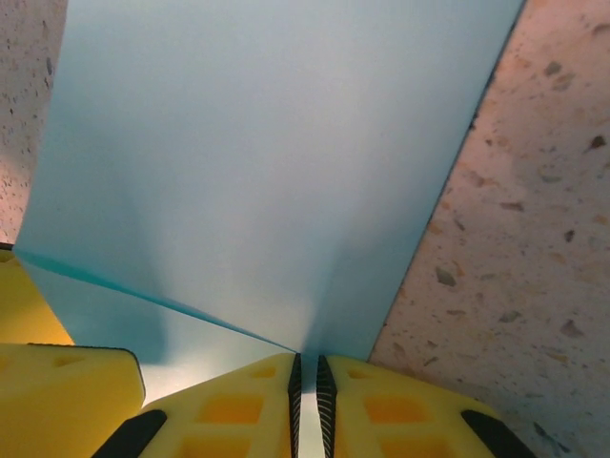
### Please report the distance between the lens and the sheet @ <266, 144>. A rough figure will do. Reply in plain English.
The scene depth at the sheet @ <266, 144> is 0.09 meters.

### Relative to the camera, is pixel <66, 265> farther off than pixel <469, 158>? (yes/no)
yes

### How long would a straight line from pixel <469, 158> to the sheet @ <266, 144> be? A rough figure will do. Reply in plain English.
The distance separating pixel <469, 158> and the sheet @ <266, 144> is roughly 0.04 meters.

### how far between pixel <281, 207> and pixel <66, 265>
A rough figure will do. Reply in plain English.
The vector from pixel <281, 207> to pixel <66, 265> has a length of 0.09 meters.

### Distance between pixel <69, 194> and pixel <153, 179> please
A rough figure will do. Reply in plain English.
distance from pixel <69, 194> to pixel <153, 179> is roughly 0.05 meters

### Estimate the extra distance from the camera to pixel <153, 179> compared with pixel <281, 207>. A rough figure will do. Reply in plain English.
The front-to-back separation from pixel <281, 207> back to pixel <153, 179> is 0.02 meters.

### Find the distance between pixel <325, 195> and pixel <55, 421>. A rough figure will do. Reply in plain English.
The vector from pixel <325, 195> to pixel <55, 421> has a length of 0.07 meters.

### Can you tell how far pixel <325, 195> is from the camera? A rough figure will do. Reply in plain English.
Looking through the camera, pixel <325, 195> is about 0.08 meters away.

